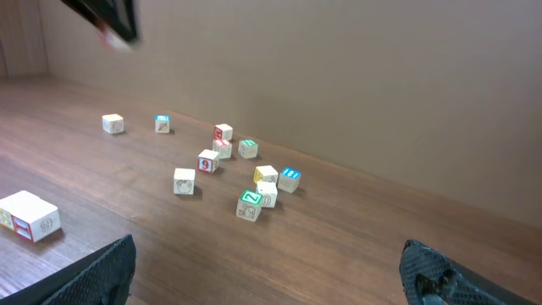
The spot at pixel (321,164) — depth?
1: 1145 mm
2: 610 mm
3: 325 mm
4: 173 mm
2: 610 mm
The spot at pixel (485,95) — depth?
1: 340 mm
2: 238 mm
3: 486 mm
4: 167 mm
3: 486 mm
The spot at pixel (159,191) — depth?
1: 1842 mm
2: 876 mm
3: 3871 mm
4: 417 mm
4: 417 mm
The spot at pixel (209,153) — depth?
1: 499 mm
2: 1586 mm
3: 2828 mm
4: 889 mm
1: 499 mm
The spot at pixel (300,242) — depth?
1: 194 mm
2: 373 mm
2: 373 mm
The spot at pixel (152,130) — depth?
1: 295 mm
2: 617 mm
2: 617 mm
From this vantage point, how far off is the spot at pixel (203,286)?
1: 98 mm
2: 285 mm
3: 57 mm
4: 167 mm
2: 285 mm
